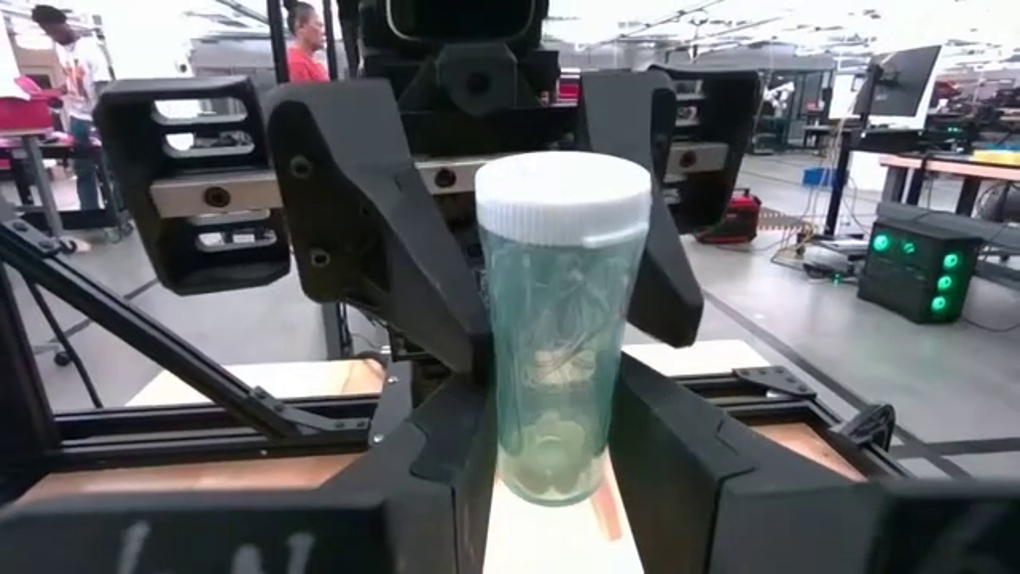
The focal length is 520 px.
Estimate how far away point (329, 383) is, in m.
0.60
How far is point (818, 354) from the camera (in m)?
2.54
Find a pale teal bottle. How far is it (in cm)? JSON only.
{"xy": [564, 200], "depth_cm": 7.2}
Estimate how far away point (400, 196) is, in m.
0.11
